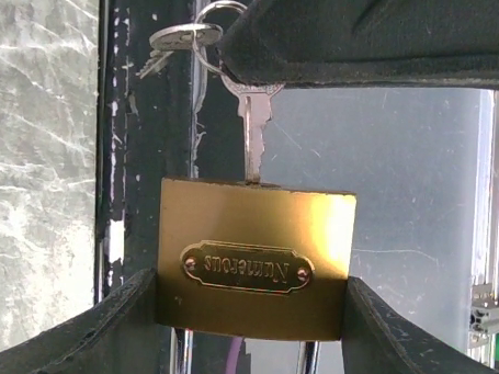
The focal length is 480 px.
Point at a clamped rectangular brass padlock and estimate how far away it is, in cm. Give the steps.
Pixel: (254, 237)
Edge pixels: (159, 250), (348, 270)
Span in the image = √((348 − 159)² + (270 − 250)²) = 190 px
True span ≈ 5.4 cm
Distance = focal length × true span / span in the image = 480 × 5.4 / 190 = 13.6 cm
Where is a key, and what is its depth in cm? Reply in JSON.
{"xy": [254, 94], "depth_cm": 13.0}
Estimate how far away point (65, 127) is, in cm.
31.2
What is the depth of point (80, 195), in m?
0.321
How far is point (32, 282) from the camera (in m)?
0.305
